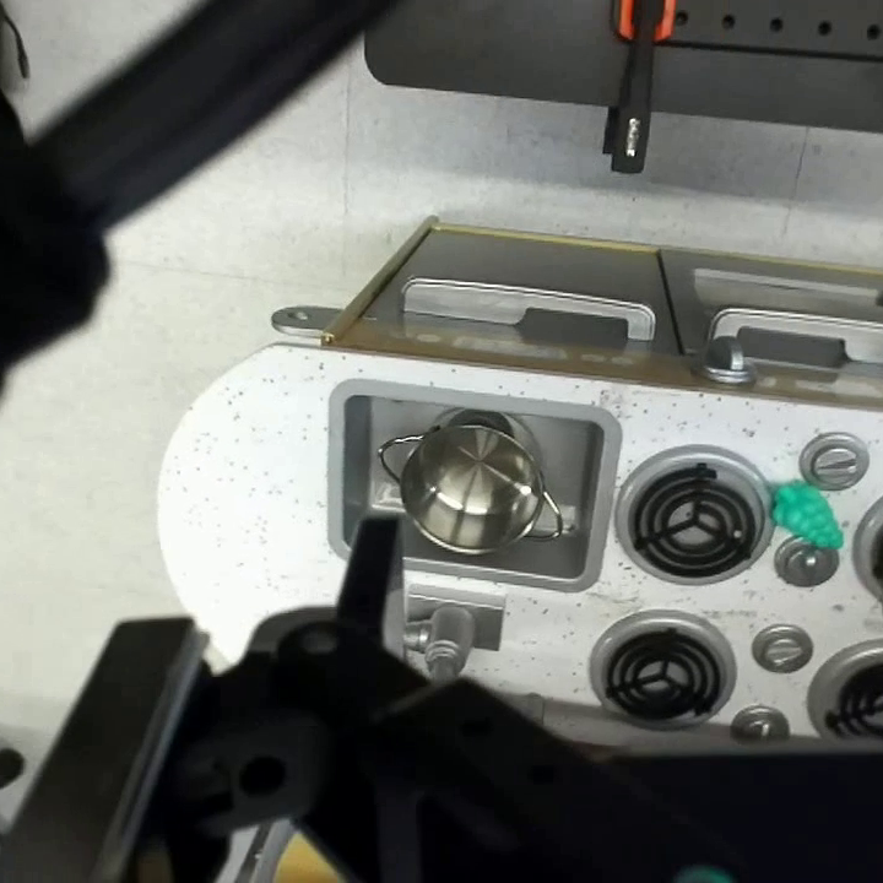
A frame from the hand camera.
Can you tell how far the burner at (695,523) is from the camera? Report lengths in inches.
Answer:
About 30.7 in.
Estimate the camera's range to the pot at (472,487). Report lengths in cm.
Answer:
About 83.7 cm.
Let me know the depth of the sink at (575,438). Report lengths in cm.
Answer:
About 80.3 cm.
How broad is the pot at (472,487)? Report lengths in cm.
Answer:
About 13.5 cm.
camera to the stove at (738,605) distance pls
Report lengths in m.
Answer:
About 0.817 m.
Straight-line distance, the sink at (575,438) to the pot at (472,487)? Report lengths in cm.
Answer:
About 10.9 cm.
